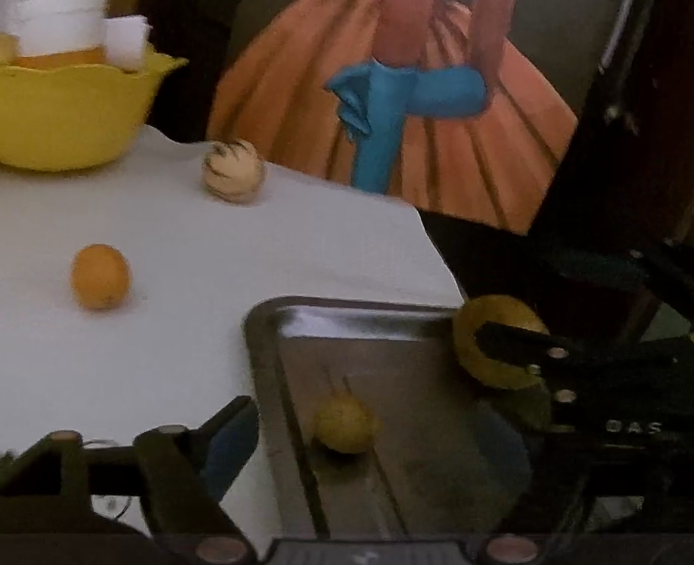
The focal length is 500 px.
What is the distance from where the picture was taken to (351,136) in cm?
75.0

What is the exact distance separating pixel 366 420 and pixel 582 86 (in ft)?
2.574

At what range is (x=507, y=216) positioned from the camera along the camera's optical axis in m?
0.866

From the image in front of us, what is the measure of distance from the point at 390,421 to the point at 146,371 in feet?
0.395

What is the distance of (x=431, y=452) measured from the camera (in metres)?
0.225

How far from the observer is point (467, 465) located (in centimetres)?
22.2

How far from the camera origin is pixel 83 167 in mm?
361

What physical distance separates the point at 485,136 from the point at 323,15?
32.9 centimetres

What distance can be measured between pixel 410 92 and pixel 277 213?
1.365 feet

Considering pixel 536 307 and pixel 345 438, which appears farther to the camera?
pixel 536 307

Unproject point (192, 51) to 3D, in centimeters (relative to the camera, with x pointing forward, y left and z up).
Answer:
(64.7, 22.9, 33.6)

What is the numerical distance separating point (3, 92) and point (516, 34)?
2.334 feet

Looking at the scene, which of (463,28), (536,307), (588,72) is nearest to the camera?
(463,28)

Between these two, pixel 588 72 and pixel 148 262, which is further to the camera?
pixel 588 72

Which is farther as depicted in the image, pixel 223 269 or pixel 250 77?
pixel 250 77

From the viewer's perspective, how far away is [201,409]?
210 millimetres

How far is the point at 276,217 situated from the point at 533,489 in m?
0.357

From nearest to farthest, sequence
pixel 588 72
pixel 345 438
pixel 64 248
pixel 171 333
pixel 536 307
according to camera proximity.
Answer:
1. pixel 345 438
2. pixel 171 333
3. pixel 64 248
4. pixel 588 72
5. pixel 536 307

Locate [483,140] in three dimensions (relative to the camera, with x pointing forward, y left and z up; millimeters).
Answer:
(780, -225, 236)

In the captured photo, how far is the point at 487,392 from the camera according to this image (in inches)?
10.89

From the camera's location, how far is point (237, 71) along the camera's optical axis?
0.675 metres

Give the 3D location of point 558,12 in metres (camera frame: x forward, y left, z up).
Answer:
(0.674, -0.343, 0.444)

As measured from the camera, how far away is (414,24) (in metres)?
0.667
